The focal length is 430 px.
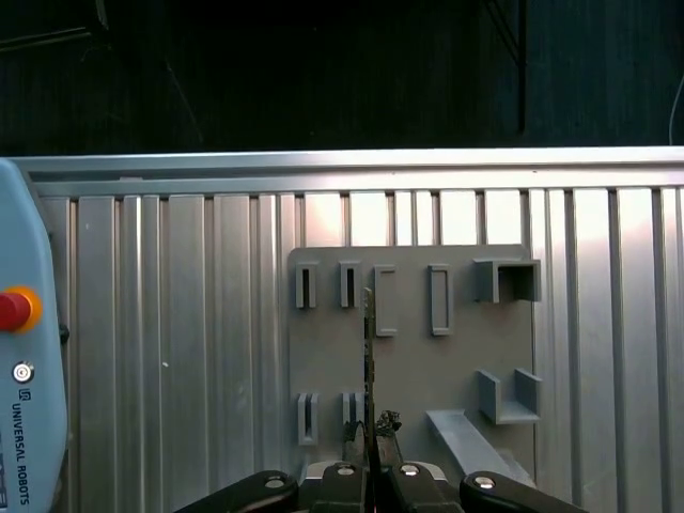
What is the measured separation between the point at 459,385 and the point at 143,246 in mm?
297

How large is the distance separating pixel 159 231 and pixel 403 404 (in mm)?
257

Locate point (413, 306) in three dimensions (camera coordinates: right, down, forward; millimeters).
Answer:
(62, 37, 360)

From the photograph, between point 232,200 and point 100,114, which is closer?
point 232,200

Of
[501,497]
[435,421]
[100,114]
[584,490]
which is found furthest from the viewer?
[100,114]

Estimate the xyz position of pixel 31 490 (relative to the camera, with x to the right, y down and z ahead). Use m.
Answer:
(-0.241, 0.178, 0.328)

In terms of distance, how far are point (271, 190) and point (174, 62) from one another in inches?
40.30

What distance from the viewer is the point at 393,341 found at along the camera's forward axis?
360 mm

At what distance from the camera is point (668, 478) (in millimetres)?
366

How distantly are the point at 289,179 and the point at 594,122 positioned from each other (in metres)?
1.164

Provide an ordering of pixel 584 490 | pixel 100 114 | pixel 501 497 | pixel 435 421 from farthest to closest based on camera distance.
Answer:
pixel 100 114
pixel 584 490
pixel 435 421
pixel 501 497

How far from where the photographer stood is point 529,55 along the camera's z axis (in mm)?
1192

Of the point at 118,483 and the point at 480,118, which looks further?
the point at 480,118

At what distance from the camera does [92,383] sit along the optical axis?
0.362 meters

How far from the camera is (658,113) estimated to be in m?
1.195

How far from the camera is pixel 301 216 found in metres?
0.370

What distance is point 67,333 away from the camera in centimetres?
35.3

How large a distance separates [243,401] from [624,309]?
34.3 centimetres

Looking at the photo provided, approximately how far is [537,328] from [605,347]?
0.063 metres

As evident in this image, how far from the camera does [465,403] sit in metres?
0.360

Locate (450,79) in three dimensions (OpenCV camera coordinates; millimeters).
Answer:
(308, -512, 1180)

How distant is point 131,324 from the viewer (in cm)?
36.4

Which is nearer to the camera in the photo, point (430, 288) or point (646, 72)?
point (430, 288)
